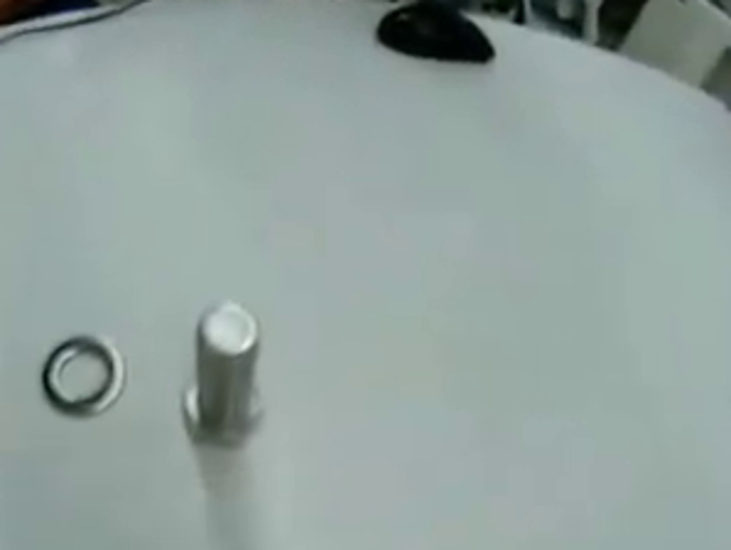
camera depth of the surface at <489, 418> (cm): 23.1
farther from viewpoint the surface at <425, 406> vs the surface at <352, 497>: surface at <425, 406>
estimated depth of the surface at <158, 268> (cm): 23.0
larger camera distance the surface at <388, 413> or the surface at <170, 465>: surface at <388, 413>
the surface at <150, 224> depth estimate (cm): 24.4
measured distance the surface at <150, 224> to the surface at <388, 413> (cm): 14.7
